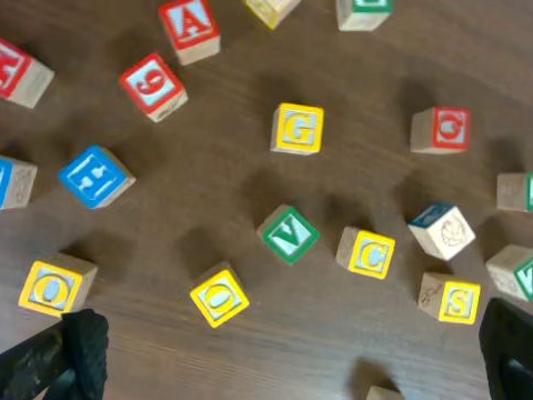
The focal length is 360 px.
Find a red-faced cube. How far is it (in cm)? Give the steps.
Location: (150, 82)
Edges: (137, 66), (173, 111)
Apparent size = sqrt((173 - 137)^2 + (111 - 66)^2) = 58 px
True size: about 3.6 cm
Depth = focal length * true size / apparent size = 360 * 3.6 / 58 = 22.3 cm
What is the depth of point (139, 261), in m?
0.262
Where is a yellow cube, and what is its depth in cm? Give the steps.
Location: (298, 118)
Edges: (295, 154), (299, 105)
Apparent size = sqrt((299 - 295)^2 + (154 - 105)^2) = 49 px
True size: about 3.3 cm
Depth = focal length * true size / apparent size = 360 * 3.3 / 49 = 24.2 cm
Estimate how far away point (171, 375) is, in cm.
27.0
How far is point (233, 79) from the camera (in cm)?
27.3
